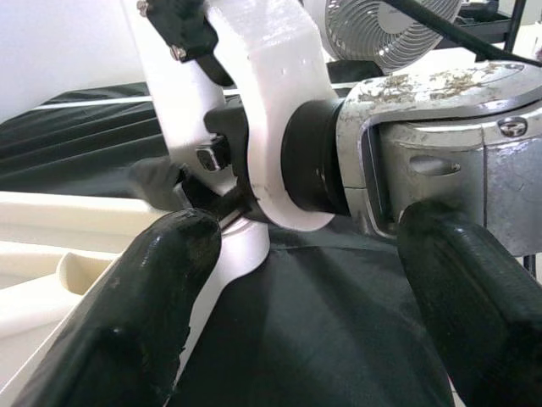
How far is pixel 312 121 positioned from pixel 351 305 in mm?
156

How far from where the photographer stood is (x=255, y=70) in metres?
0.113

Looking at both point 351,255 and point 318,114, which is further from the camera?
point 351,255

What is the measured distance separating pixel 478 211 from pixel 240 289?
201mm

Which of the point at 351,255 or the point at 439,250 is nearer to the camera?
the point at 439,250

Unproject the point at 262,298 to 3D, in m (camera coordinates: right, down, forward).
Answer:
(-0.008, 0.073, 0.252)

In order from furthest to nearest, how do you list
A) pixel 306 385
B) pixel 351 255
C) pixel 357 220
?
pixel 351 255, pixel 306 385, pixel 357 220

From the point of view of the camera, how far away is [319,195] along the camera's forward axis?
4.73 inches

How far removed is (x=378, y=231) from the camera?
0.111m

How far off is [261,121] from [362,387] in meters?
0.156

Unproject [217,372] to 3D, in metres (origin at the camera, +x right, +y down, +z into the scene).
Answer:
(-0.035, 0.107, 0.211)

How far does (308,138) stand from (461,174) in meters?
0.048

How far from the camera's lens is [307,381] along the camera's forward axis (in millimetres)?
195

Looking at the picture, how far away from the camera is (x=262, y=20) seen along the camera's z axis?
0.115m

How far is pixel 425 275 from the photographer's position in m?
0.079

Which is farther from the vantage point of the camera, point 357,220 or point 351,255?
point 351,255

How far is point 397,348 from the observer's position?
20.2 cm

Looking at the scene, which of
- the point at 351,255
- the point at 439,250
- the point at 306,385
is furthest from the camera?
the point at 351,255

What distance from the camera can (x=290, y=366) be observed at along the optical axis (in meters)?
0.205

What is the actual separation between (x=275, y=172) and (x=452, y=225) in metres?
0.066

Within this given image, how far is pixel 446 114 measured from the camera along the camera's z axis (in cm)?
8.8

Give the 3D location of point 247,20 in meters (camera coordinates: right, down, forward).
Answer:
(-0.008, -0.058, 0.112)

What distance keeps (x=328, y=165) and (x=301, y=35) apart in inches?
1.91
